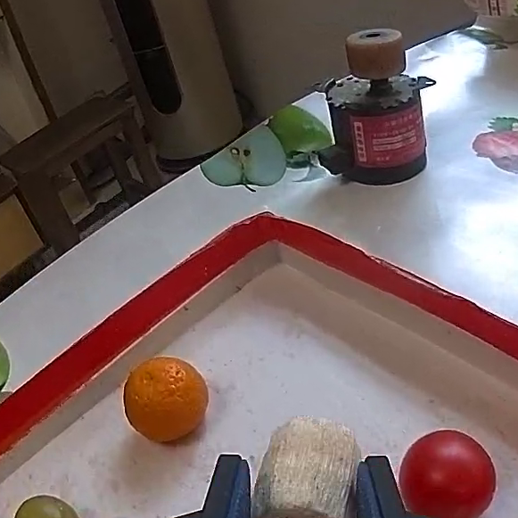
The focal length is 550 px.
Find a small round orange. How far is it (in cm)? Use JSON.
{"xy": [162, 398], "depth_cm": 21.1}
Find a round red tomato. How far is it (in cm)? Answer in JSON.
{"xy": [445, 474], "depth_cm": 16.5}
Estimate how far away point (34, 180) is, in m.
1.312
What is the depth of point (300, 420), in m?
0.137
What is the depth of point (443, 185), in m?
0.320
